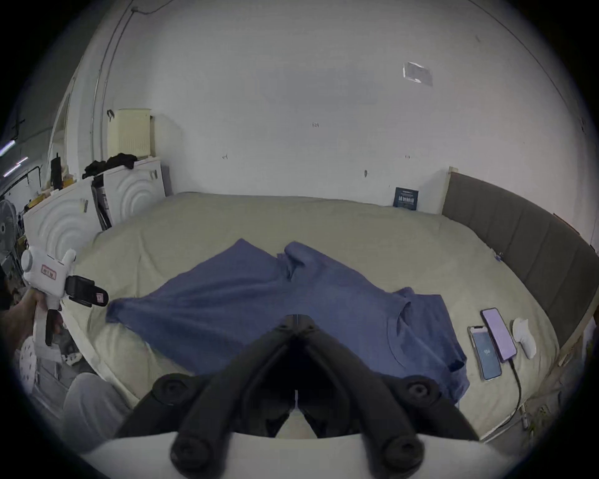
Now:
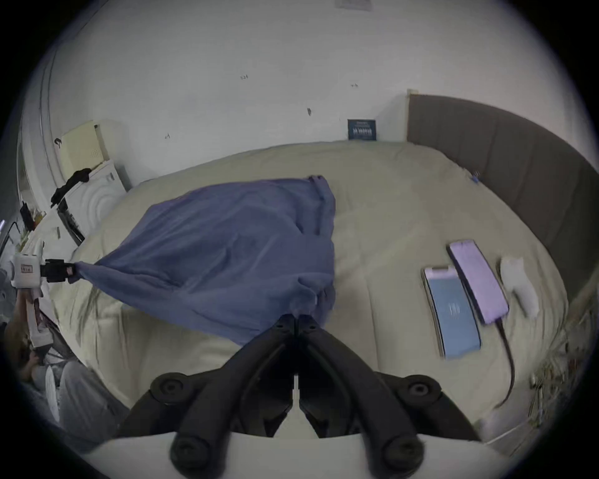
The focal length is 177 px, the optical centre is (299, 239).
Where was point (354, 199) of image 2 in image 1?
[421, 272]
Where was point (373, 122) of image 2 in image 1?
[417, 192]
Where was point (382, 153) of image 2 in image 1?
[428, 227]
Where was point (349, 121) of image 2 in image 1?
[397, 188]
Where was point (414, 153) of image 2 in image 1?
[452, 230]
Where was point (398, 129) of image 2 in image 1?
[436, 202]
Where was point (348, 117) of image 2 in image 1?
[397, 185]
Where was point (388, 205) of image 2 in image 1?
[444, 279]
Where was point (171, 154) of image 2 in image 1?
[223, 175]
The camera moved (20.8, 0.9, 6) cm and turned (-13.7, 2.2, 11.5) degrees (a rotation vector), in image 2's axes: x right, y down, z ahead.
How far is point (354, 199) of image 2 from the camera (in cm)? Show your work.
In image 1: (421, 272)
Lens distortion: too large to triangulate
Depth by eye ≈ 37.7 cm
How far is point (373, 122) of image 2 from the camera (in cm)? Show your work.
In image 1: (417, 192)
Lens distortion: too large to triangulate
Depth by eye ≈ 85.5 cm
